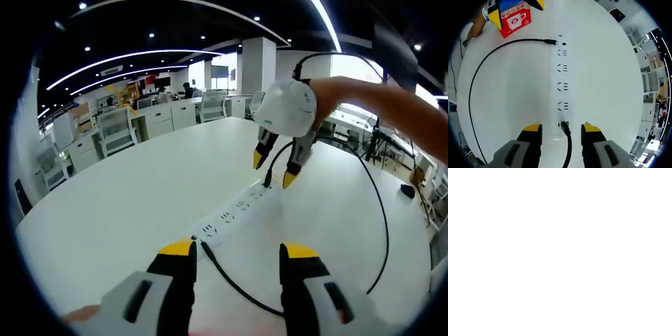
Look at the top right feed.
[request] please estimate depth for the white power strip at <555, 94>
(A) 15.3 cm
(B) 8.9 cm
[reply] A
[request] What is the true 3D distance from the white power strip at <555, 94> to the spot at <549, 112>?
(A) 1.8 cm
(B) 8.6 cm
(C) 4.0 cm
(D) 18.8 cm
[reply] C
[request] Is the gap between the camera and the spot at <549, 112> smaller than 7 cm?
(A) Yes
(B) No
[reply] B
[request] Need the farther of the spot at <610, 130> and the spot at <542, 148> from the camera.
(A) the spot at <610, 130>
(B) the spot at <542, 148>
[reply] A
